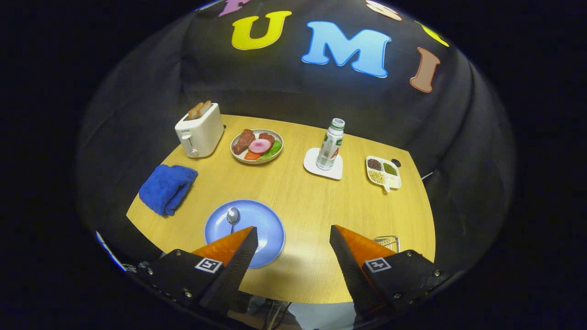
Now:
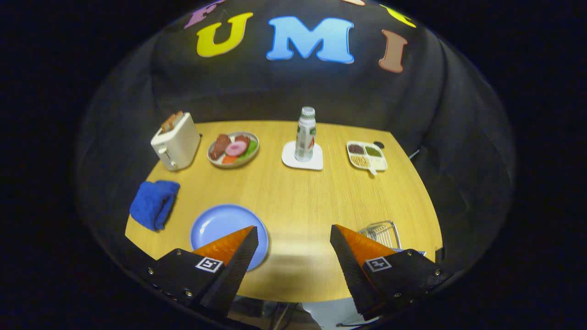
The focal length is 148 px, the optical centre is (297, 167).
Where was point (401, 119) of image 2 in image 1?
[420, 139]
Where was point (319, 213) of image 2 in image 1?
[331, 220]
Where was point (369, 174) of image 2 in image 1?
[383, 190]
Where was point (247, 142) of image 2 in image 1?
[271, 141]
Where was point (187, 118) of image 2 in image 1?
[215, 108]
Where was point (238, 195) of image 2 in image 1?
[257, 193]
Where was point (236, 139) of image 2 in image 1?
[261, 137]
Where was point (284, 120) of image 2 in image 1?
[309, 125]
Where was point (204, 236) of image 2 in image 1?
[220, 227]
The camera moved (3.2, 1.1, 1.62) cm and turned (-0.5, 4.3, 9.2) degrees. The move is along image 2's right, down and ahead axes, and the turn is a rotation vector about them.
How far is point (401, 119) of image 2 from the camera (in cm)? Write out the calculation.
In image 1: (420, 139)
Lens distortion: too large to triangulate
Depth ≈ 57.7 cm
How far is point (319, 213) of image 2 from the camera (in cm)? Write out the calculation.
In image 1: (331, 220)
Lens distortion: too large to triangulate
Depth ≈ 35.2 cm
